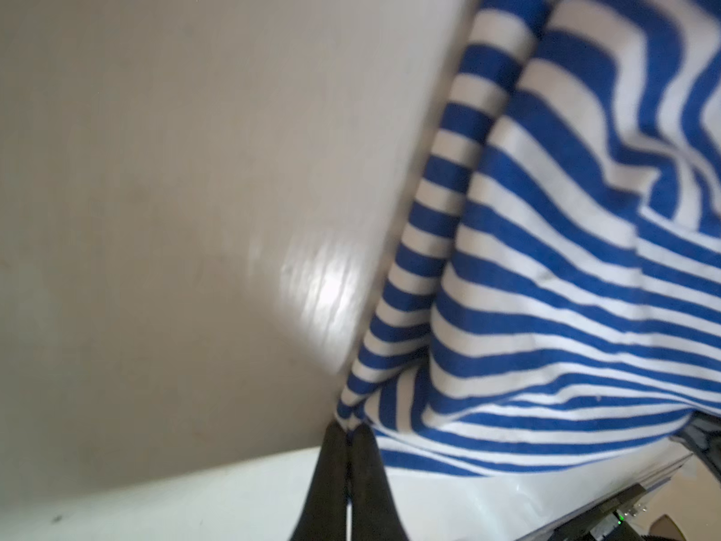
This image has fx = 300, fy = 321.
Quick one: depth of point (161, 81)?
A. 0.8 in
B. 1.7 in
B

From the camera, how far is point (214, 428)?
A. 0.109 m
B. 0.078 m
B

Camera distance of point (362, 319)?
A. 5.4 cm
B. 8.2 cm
B

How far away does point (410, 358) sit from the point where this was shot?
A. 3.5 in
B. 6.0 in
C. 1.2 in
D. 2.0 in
A

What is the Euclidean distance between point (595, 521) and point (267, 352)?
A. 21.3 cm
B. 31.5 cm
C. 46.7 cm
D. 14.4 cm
C

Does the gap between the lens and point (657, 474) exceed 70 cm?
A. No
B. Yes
A

